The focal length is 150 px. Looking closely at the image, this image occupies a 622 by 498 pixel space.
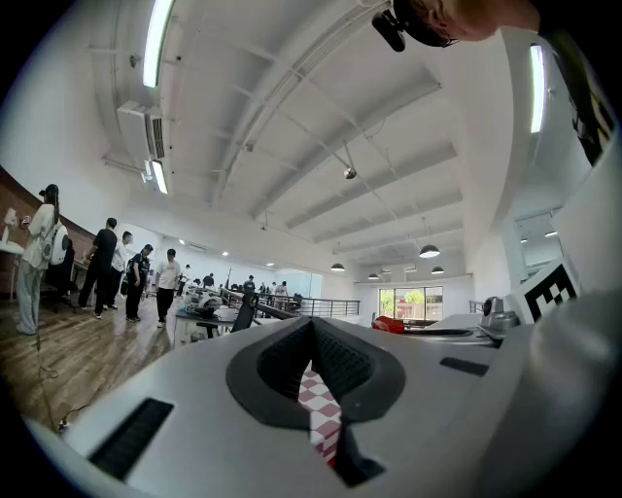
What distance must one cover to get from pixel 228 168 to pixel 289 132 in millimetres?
1420

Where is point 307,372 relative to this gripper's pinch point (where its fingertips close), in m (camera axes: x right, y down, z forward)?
(-0.018, 0.673, 0.590)

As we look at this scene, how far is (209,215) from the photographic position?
13.261ft

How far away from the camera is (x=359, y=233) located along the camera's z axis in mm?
5017

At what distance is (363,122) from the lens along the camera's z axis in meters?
1.774

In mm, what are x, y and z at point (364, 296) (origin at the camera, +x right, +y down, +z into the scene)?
(2217, 1977, 5499)

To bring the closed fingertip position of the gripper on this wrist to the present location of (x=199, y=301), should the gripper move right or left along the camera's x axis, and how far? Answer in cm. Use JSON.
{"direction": "left", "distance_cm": 139.0}

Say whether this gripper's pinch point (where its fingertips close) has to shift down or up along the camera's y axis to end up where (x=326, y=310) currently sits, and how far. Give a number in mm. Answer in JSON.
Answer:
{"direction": "down", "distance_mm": 2384}

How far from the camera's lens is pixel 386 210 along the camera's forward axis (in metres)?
3.938

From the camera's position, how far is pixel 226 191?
3566 mm

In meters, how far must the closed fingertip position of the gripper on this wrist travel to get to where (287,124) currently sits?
2.784

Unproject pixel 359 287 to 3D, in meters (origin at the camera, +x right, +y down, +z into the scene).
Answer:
(2.033, 1.667, 5.725)

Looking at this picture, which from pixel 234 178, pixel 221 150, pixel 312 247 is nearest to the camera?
pixel 221 150

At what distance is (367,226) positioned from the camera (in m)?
4.538

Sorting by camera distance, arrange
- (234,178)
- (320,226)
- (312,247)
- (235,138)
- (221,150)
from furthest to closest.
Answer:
(312,247) → (320,226) → (234,178) → (221,150) → (235,138)

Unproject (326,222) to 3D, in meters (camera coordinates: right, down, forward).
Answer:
(0.571, -0.844, 4.977)

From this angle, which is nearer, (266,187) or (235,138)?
(235,138)

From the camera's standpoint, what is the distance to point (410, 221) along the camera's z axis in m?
3.923

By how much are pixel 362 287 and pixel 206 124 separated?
21.836ft

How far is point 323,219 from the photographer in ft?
15.794

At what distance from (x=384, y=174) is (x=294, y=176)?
2.014 m

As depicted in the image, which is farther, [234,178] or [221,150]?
[234,178]

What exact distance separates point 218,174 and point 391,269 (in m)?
6.480

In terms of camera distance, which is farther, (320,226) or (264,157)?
(320,226)

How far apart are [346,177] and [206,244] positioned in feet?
13.967

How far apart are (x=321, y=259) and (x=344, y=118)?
496.7cm

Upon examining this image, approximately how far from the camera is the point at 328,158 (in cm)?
240.6
